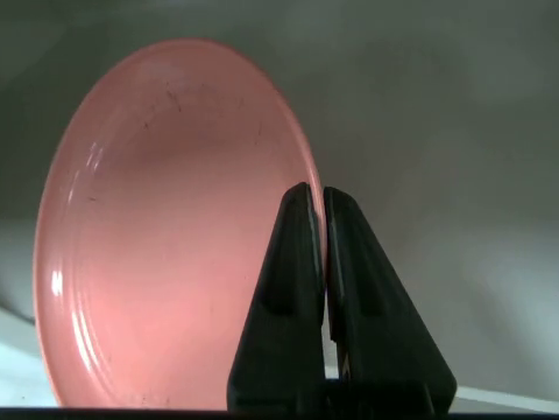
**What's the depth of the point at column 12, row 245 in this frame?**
308 mm, roughly.

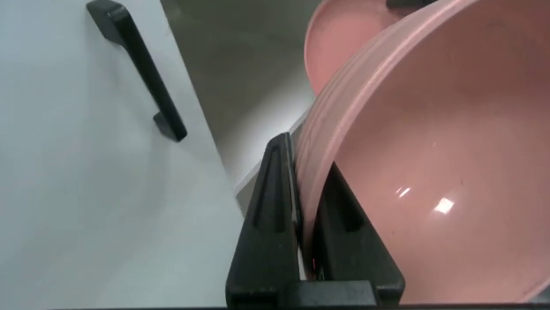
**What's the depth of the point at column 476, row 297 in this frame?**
147 mm, roughly.

